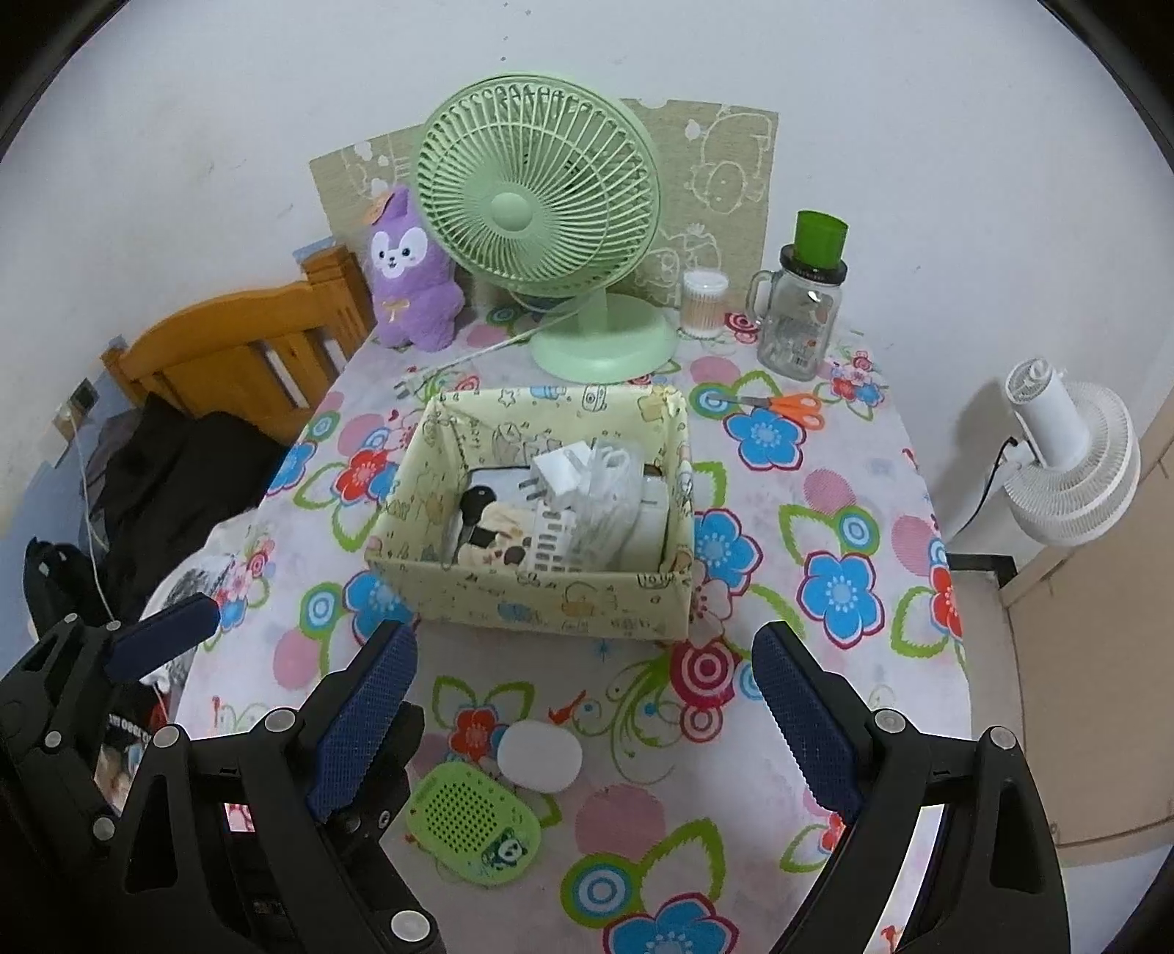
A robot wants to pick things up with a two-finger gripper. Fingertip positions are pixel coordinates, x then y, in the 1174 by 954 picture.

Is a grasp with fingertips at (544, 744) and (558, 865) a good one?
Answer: No

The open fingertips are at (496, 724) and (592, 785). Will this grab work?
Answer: Yes

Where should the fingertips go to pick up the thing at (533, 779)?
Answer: [[526, 803], [555, 711]]

